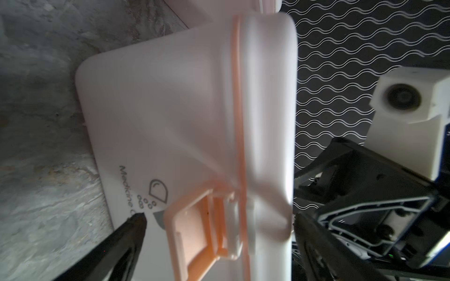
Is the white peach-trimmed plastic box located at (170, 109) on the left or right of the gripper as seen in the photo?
Left
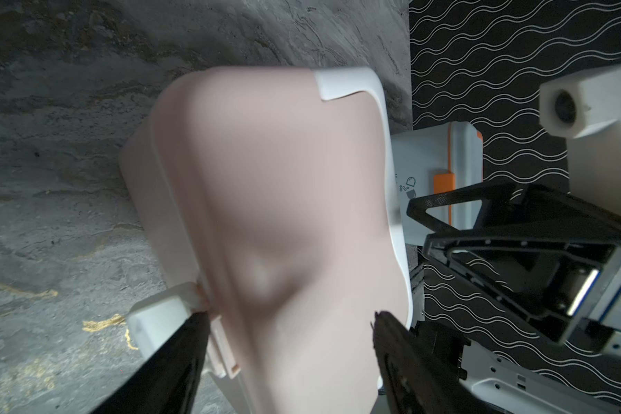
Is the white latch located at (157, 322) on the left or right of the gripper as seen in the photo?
Left
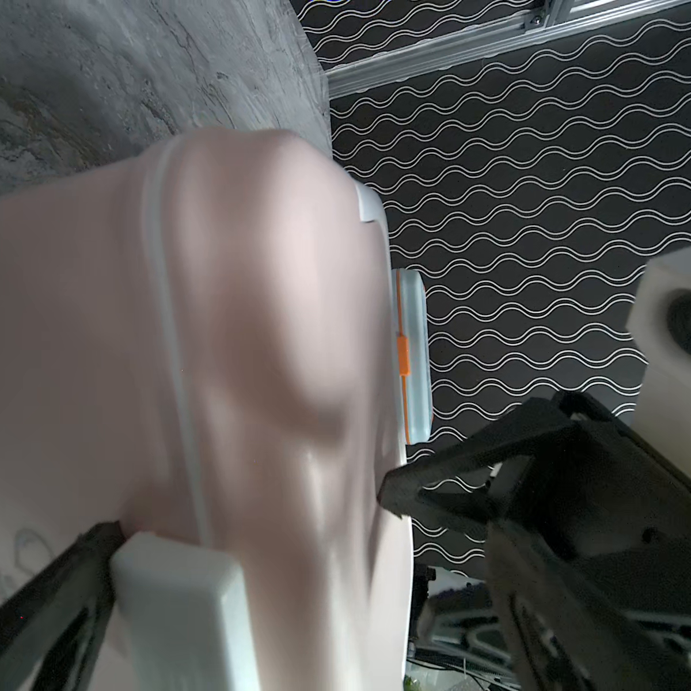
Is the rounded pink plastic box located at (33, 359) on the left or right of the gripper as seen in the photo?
Left
